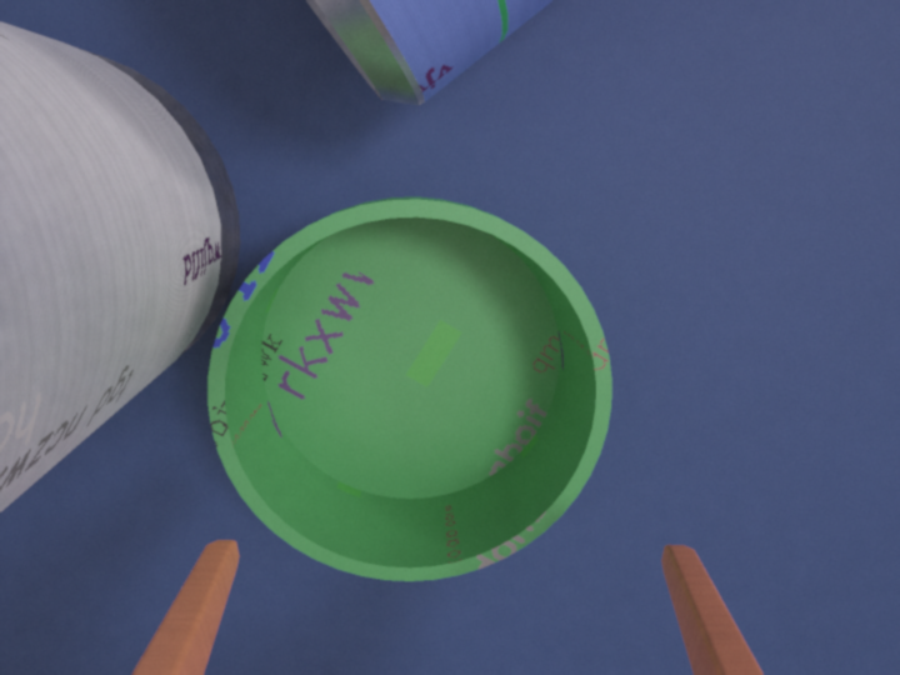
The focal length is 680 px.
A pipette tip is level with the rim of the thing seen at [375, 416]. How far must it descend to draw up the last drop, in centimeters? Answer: 2.4
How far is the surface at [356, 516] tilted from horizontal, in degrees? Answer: 87
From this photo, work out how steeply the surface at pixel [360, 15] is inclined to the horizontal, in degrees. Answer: 60
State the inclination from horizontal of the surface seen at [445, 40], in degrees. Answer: 65
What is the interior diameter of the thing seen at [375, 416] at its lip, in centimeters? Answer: 6.4
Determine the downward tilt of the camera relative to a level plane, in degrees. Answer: 75
